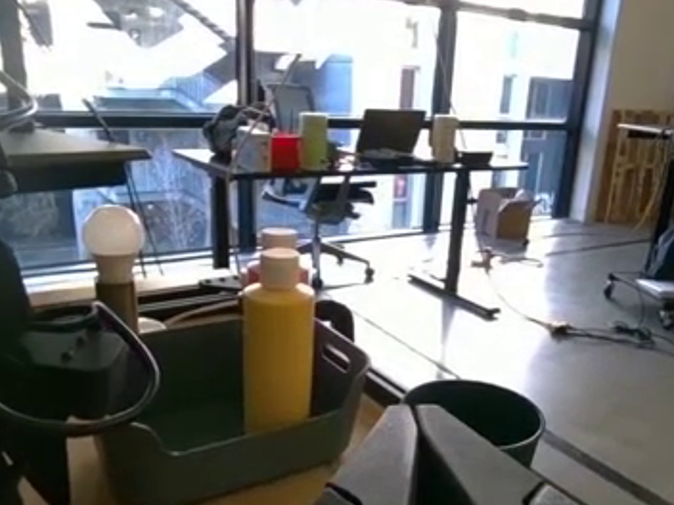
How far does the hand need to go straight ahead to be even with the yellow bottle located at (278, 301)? 30.1 centimeters
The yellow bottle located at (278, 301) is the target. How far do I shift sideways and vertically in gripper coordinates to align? 7.0 centimeters left; 8.0 centimeters down
